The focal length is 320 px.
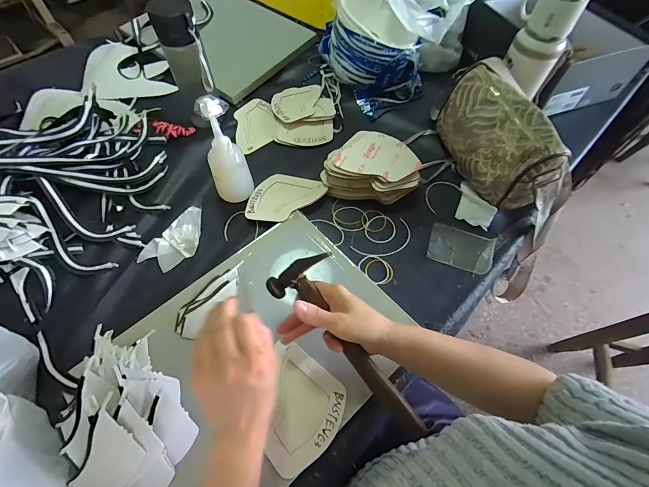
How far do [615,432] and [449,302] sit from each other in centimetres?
26.1

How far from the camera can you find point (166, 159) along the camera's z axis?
607 millimetres

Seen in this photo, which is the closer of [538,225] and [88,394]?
[88,394]

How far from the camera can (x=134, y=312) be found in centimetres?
46.5

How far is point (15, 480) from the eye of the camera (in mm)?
288

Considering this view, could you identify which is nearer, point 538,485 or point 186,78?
point 538,485

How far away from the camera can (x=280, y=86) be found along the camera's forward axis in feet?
2.351

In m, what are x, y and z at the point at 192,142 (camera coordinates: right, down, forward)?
(-0.266, -0.203, 0.633)

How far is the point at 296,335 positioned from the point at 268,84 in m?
0.583

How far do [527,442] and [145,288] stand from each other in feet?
1.659

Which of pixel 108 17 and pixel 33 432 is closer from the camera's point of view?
pixel 33 432

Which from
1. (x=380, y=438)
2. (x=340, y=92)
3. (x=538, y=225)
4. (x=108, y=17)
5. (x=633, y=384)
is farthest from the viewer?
(x=108, y=17)

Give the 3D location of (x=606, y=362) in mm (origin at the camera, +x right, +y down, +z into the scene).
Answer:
(1016, 427, 1135)

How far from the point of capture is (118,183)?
57.5cm

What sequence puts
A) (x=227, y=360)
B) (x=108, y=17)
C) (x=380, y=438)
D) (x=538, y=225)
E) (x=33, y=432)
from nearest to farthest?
(x=227, y=360) → (x=33, y=432) → (x=380, y=438) → (x=538, y=225) → (x=108, y=17)

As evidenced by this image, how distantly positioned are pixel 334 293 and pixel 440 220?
0.954ft

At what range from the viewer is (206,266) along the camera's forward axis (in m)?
0.508

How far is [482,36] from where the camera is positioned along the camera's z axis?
2.697 ft

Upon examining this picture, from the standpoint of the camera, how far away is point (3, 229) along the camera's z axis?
0.488 metres

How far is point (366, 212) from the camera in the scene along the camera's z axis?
0.569 meters

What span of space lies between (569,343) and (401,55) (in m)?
1.153

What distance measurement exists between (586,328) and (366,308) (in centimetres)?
139.9

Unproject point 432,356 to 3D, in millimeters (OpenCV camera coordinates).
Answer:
(119, 124, 346)
